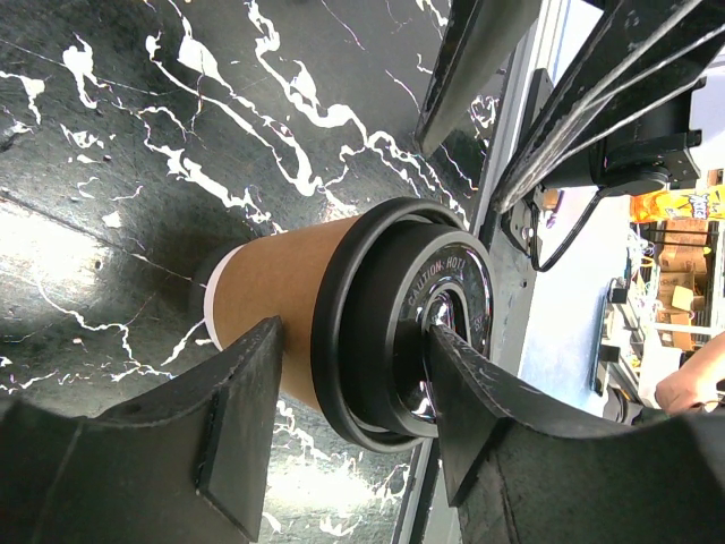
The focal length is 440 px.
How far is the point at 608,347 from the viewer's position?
29.91 inches

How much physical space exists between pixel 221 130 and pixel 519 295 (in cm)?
35.9

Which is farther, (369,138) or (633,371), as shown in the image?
(633,371)

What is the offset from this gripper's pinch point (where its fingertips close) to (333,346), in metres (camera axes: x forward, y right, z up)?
(-0.022, -0.007, -0.001)

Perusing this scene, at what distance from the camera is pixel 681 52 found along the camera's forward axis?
0.13m

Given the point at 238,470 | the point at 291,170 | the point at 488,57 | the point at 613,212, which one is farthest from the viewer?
the point at 613,212

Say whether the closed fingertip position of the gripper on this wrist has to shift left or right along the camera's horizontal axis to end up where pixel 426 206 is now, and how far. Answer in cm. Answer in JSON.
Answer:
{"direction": "right", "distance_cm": 2.3}

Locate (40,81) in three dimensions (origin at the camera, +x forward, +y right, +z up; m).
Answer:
(0.148, -0.110, 0.066)

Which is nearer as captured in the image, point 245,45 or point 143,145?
point 143,145

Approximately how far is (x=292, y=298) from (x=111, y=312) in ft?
0.26

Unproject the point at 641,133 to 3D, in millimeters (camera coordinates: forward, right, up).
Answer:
(375, 238, 123)

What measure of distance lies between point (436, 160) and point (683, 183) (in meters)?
0.23

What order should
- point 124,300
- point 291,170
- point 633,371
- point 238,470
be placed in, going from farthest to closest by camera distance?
point 633,371
point 291,170
point 124,300
point 238,470

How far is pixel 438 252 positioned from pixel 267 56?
146 mm

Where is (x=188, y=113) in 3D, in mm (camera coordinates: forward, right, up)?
(188, -75, 70)

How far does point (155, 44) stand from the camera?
0.578 feet

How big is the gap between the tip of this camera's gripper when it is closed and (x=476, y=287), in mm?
47

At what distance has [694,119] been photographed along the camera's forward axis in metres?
0.35

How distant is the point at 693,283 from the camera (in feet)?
10.86

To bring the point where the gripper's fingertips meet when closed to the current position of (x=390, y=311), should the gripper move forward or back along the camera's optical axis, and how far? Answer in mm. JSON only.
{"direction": "back", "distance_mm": 23}

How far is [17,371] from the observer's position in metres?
0.15

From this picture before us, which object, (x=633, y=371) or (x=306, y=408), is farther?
(x=633, y=371)

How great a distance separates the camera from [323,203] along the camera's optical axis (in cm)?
25.1

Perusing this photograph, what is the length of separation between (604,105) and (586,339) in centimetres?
62.7

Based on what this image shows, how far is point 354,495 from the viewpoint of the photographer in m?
0.28

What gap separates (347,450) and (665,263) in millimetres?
3942

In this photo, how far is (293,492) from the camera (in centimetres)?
24.4
